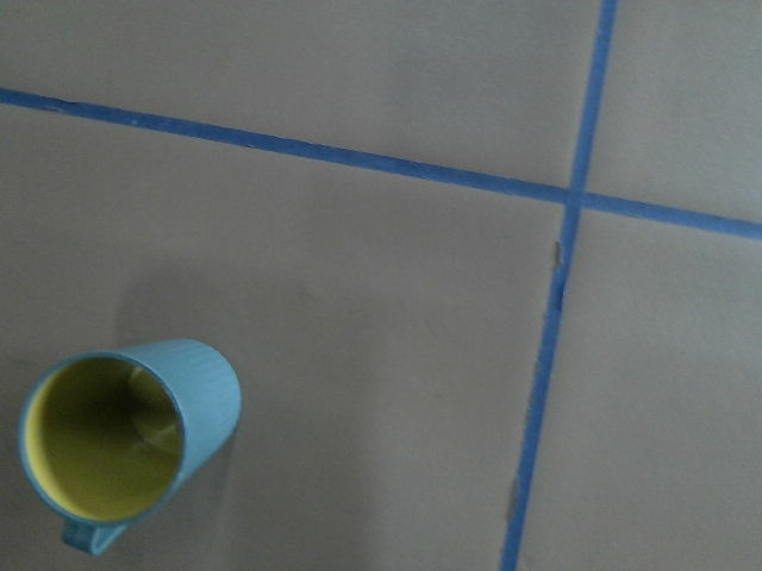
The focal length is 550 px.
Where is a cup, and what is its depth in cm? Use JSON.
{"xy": [120, 422], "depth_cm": 33.6}
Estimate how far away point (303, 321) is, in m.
0.352
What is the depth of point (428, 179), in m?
0.349
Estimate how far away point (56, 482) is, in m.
0.269
